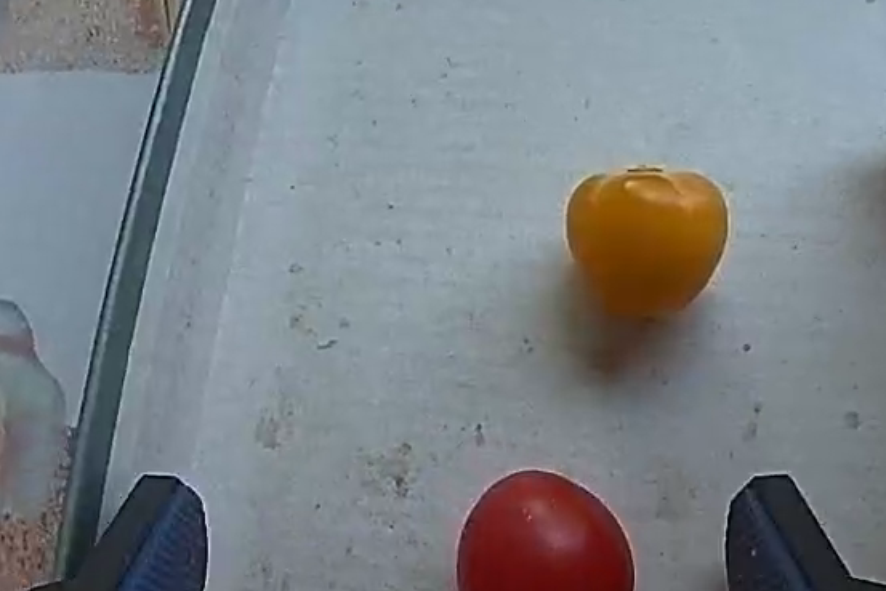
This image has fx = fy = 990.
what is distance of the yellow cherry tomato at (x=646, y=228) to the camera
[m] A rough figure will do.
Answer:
Approximately 0.13 m.
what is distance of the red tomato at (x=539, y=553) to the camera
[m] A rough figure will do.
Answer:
Approximately 0.11 m.
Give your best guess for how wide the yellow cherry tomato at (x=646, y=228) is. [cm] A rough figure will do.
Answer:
My estimate is 2 cm.
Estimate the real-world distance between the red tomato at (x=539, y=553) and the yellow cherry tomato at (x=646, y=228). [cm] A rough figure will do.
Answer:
roughly 4 cm
